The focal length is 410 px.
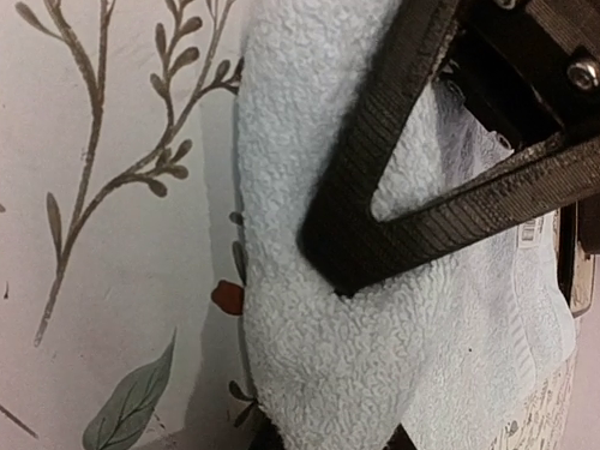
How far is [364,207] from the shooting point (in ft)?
0.247

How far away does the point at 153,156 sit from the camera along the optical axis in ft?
0.257

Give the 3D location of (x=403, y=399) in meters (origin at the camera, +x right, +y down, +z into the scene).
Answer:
(0.022, 0.038, 0.082)

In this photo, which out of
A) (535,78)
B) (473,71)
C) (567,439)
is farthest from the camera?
(567,439)

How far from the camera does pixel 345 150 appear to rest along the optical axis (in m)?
0.075

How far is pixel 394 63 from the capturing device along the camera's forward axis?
68 mm

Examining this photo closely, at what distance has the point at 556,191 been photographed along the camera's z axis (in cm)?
6.1

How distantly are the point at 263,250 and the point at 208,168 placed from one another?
22 millimetres

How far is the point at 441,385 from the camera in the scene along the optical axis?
0.131m

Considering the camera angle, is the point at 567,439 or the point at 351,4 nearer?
the point at 351,4

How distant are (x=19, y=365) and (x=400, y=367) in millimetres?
75

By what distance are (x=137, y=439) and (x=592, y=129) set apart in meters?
0.109

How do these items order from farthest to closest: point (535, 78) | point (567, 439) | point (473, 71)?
point (567, 439), point (473, 71), point (535, 78)

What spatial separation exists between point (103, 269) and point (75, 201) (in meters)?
0.014

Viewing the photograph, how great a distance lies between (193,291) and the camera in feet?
0.281

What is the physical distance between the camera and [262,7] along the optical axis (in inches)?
3.23

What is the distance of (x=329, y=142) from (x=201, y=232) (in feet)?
0.109

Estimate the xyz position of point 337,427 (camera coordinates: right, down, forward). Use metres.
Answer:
(0.007, 0.042, 0.077)

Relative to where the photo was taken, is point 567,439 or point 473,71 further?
point 567,439

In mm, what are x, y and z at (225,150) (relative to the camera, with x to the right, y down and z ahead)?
(-17, -17, 91)

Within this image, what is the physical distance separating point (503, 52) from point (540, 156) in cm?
2.3

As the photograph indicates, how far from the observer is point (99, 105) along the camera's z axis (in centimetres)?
7.0

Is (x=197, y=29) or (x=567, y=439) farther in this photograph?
(x=567, y=439)
